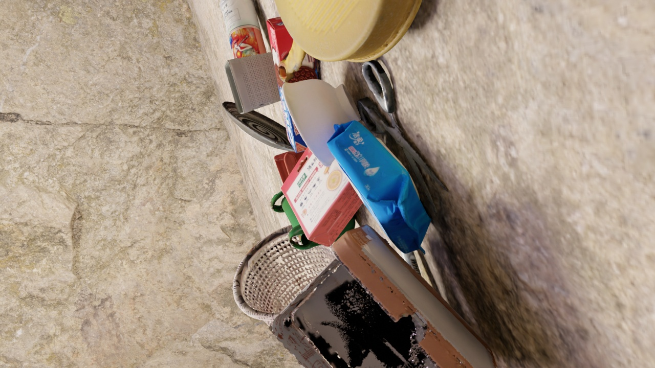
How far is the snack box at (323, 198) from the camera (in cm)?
66.9
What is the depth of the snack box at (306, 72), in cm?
72.6
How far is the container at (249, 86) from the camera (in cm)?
81.6
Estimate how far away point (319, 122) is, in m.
0.55
